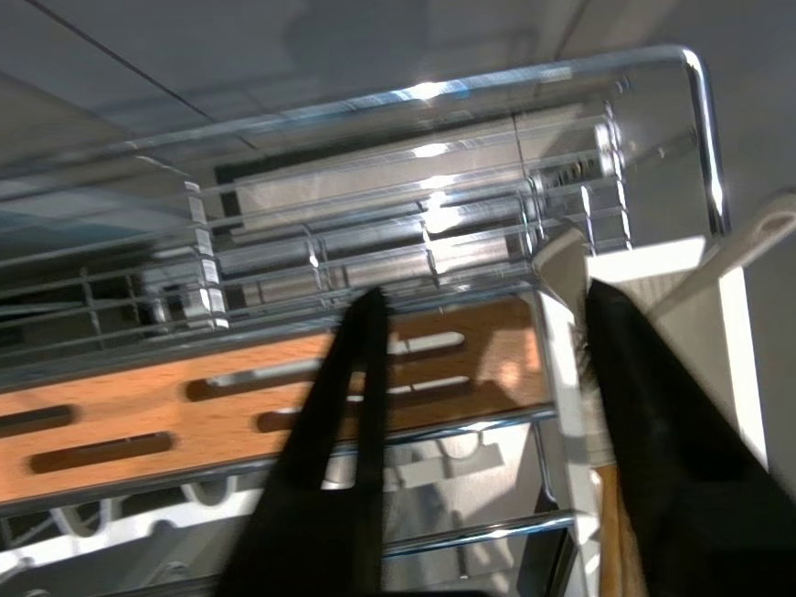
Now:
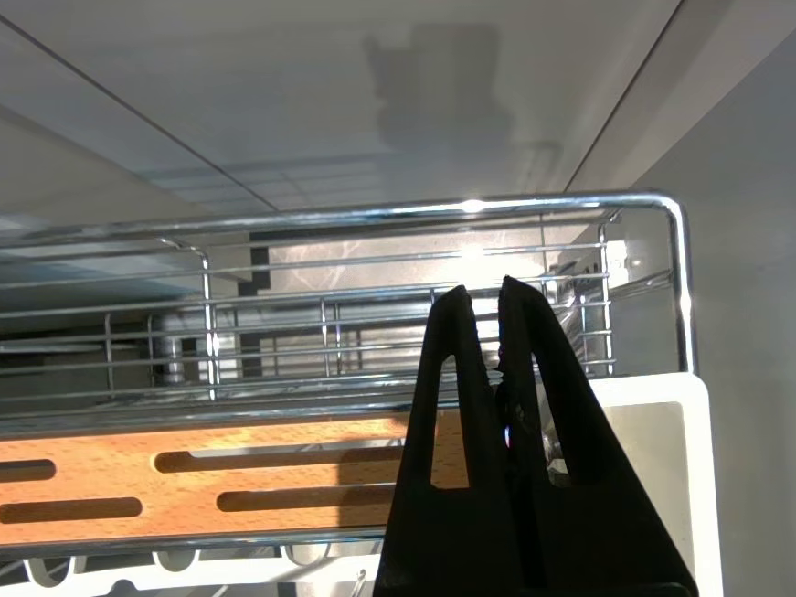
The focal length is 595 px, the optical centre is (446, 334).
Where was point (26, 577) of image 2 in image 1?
[62, 530]
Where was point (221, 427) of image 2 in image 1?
[247, 347]
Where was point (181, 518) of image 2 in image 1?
[219, 445]
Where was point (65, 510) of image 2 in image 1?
[97, 453]
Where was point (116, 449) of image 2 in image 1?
[139, 384]
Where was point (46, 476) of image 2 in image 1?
[69, 421]
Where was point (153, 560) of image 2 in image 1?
[187, 497]
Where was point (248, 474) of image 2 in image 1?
[282, 392]
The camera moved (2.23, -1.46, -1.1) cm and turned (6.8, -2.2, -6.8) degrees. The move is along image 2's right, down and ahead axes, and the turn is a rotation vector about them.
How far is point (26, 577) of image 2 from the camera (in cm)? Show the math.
Same point in image 1: (62, 530)
Lens distortion: small
With the camera's turn undone = (62, 530) rotated by (-6.8, 2.2, 6.8) degrees = (53, 558)
Disparity in x = 53 − 26 = 27 px
Pixels from centre = 53 − 446 = -393 px
Depth = (focal length × move right − pixels from centre × move ahead) ÷ disparity = (595 × 2.23 − (-393) × (-1.1)) ÷ 27 = (1326.85 − 432.3) ÷ 27 = 894.55 ÷ 27 = 33.1 cm
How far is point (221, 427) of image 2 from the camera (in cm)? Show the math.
Same point in image 1: (247, 347)
Lens distortion: small
With the camera's turn undone = (247, 347) rotated by (-6.8, 2.2, 6.8) degrees = (266, 395)
Disparity in x = 266 − 221 = 45 px
Pixels from centre = 266 − 446 = -180 px
Depth = (focal length × move right − pixels from centre × move ahead) ÷ disparity = (595 × 2.23 − (-180) × (-1.1)) ÷ 45 = (1326.85 − 198) ÷ 45 = 1128.85 ÷ 45 = 25.1 cm
